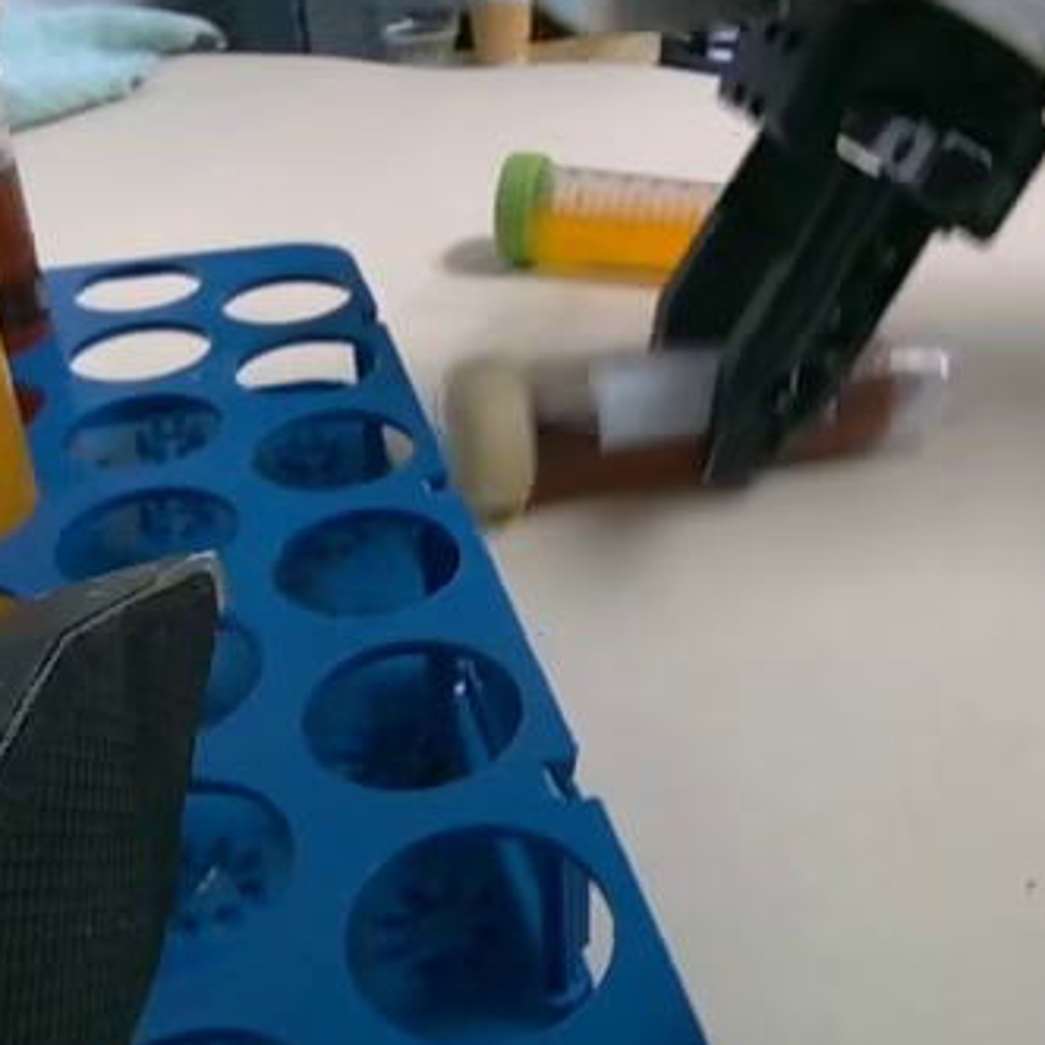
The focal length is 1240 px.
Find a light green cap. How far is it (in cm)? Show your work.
Position in the image: (527, 171)
Endpoints: (511, 264), (529, 155)
Apparent size = √((529 − 511)² + (264 − 155)²) = 110 px
Physical size ≈ 3.6 cm
Depth = focal length × physical size ÷ apparent size = 1240 × 3.6 ÷ 110 = 40.6 cm
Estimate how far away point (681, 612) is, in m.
0.24
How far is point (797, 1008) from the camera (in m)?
0.17
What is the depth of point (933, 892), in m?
0.18
